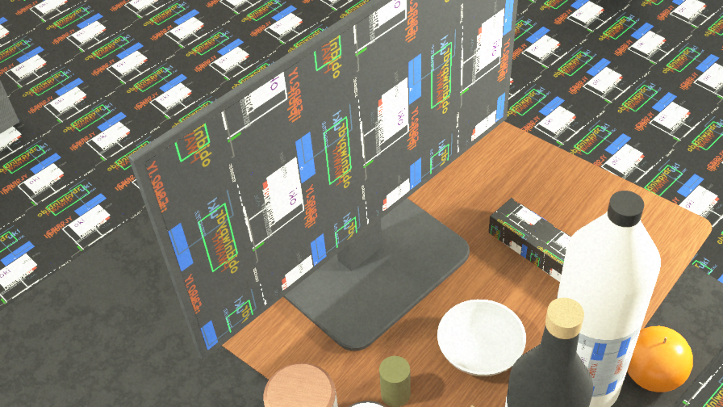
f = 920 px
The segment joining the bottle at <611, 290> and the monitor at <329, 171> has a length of 12.5 in.
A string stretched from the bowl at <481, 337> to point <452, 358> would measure 1.9 in.
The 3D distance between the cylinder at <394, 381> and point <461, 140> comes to 12.9 in.
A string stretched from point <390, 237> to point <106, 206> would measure 45.4 in.
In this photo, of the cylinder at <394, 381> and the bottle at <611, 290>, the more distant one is the cylinder.
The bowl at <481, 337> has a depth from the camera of 42.9 in.
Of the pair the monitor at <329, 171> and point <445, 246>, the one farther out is point <445, 246>.
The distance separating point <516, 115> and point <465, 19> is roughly 50.8 in.
